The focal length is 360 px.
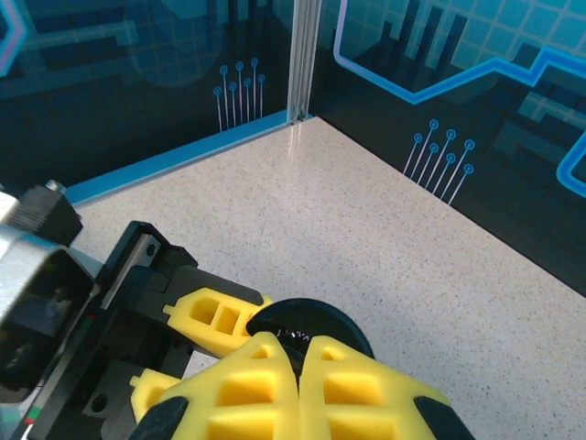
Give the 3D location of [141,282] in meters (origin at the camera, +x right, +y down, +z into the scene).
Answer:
(-0.063, 0.024, 0.148)

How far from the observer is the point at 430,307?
52.5cm

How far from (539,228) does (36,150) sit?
32.59 inches

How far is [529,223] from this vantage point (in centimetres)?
58.2

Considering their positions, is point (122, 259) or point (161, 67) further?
point (161, 67)

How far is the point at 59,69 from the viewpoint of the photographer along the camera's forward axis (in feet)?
1.744

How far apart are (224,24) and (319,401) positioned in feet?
2.390

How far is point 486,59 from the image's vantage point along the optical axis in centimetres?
53.3

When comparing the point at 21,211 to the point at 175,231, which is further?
the point at 175,231

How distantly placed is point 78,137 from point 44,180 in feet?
0.318

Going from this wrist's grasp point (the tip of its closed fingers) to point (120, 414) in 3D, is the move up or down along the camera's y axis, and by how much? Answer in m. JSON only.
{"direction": "down", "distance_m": 0.035}

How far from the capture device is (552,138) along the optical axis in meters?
0.510

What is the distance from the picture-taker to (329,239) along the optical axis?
59.8 centimetres

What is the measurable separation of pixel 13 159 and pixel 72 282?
59.6 cm

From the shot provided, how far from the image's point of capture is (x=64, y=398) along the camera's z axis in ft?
0.405

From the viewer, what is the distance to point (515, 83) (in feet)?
1.697

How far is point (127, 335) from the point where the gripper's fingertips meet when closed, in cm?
8.7

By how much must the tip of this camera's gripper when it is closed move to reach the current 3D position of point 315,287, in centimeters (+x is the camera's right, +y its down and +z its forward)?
(3.0, 6.0, 44.0)

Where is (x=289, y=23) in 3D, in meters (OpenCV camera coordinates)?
(-0.010, -0.420, 0.748)

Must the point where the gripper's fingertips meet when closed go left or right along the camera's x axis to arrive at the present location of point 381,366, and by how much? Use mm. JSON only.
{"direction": "right", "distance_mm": 17}

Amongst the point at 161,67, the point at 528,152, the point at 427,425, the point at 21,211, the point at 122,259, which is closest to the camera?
the point at 427,425

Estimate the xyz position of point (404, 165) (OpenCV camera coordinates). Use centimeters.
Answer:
(22.5, -11.9, 73.2)

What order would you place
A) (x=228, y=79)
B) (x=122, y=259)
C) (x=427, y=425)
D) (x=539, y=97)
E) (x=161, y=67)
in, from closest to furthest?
(x=427, y=425) → (x=122, y=259) → (x=539, y=97) → (x=161, y=67) → (x=228, y=79)

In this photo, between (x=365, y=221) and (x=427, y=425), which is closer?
(x=427, y=425)

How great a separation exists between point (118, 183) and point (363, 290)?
48.1 centimetres

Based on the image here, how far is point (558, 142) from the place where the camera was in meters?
0.505

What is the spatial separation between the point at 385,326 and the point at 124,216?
0.448 m
